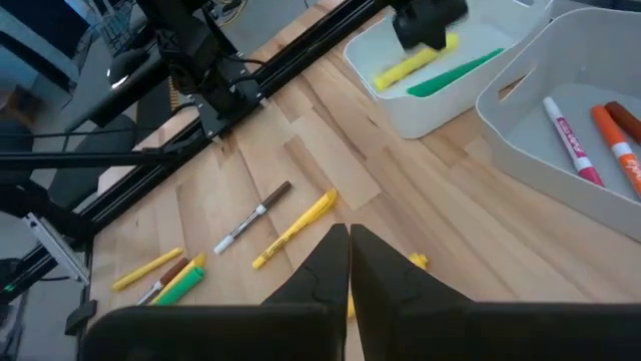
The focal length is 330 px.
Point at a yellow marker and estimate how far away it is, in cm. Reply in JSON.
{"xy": [324, 205], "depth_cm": 38.8}
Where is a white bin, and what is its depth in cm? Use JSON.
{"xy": [504, 23], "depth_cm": 39.6}
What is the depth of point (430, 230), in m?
0.322
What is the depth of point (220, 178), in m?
0.521
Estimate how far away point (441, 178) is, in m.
0.345
